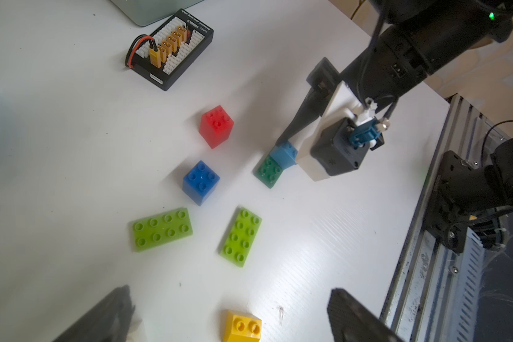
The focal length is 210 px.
Euclidean distance to the yellow square brick located at [242, 337] from fingertips: 144 mm
lateral correction for the blue square brick located at [201, 180]: Left
the lime brick located at [162, 228] side relative to gripper (left/right): Left
remaining stroke from fingertips to the lime brick located at [162, 228]: 124 mm
